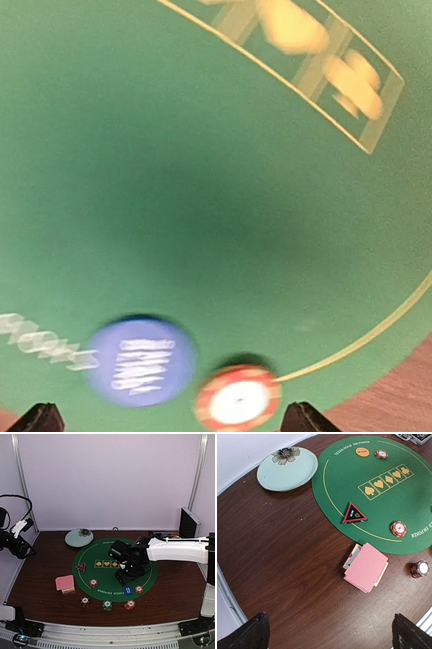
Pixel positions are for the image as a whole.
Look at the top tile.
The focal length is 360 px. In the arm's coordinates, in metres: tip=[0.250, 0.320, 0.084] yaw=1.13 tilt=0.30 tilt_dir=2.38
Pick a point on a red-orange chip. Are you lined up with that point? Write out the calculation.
Red-orange chip: pixel (237, 399)
Where the gripper would land: (156, 337)
Error right in the image ≈ 0.039 m
Error up in the image ≈ -0.037 m
Image right, in the arm's axes = (cos(yaw), sin(yaw)) = (cos(1.13), sin(1.13)) = (0.427, 0.904)
Image up, in the arm's axes = (-sin(yaw), cos(yaw)) = (-0.904, 0.427)
Move = error right × image right + error up × image up = 0.039 × (0.427, 0.904) + (-0.037) × (-0.904, 0.427) = (0.050, 0.019) m
Target = tip + move = (0.250, 0.320) + (0.050, 0.019) = (0.300, 0.339) m
Length of the move = √(0.050² + 0.019²) = 0.053 m
Lined up (within 0.02 m)? 0.053 ≥ 0.02, so no
